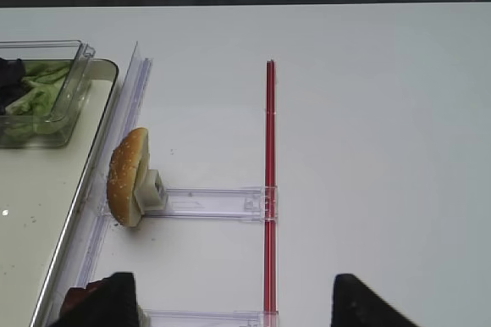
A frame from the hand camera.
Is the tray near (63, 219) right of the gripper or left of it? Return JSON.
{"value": "left"}
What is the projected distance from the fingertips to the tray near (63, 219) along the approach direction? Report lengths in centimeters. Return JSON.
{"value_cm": 27}
